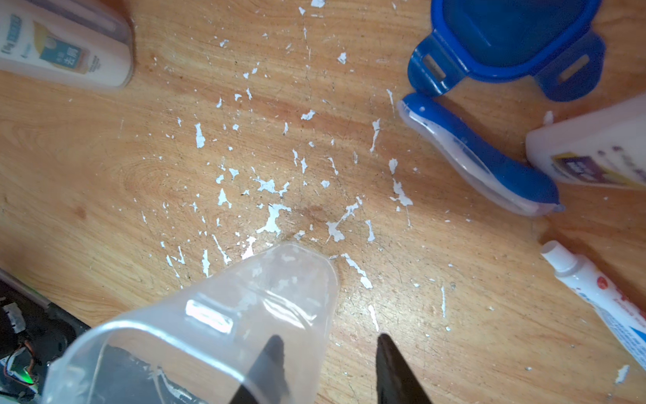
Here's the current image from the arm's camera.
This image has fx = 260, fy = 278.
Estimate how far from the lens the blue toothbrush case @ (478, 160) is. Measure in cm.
Approx. 15.2 centimeters.

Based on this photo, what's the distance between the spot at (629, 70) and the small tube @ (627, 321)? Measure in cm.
Approx. 12.7 centimeters.

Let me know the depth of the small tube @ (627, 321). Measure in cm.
Approx. 13.3 centimeters.

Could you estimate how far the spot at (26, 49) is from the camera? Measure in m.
Approx. 0.186 meters.

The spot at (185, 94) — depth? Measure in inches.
Approx. 9.1 inches.

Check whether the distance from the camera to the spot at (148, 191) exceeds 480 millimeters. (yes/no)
No.

